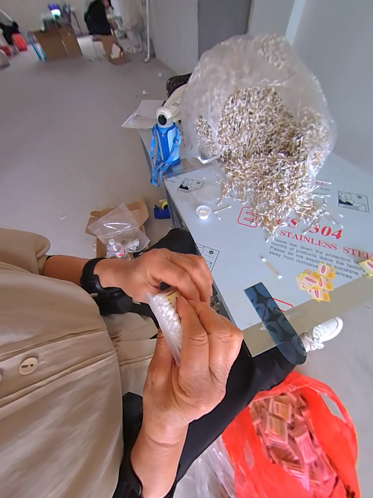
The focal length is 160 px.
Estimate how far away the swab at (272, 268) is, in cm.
48.9
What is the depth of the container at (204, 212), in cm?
60.8
